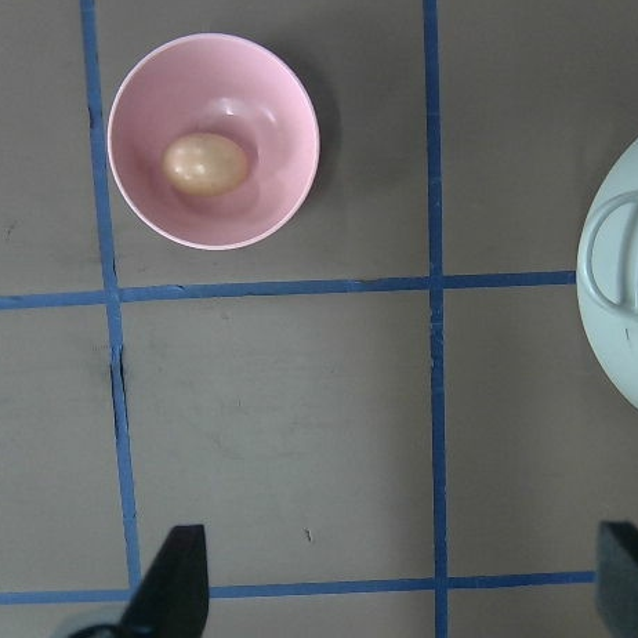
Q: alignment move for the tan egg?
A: 10.9 centimeters left, then 12.5 centimeters up
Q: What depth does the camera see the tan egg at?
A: 42.6 centimeters
